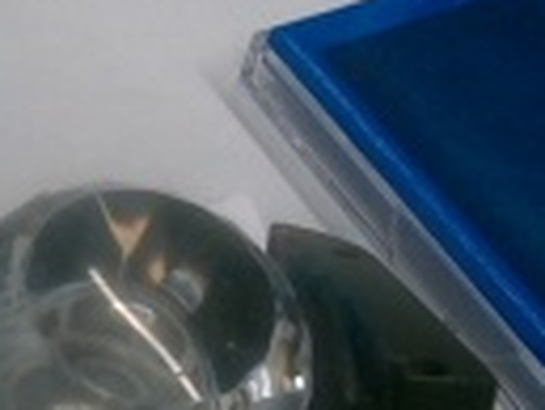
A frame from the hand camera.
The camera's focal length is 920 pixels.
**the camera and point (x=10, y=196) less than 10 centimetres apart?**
No

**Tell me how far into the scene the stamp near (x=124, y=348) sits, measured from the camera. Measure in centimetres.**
That's 8.0 centimetres.

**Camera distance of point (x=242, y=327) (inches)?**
3.4 inches.

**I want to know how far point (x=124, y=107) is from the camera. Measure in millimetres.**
Roughly 205 millimetres.

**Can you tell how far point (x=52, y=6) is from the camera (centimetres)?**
About 21.8 centimetres.

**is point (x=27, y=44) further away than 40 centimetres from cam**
No

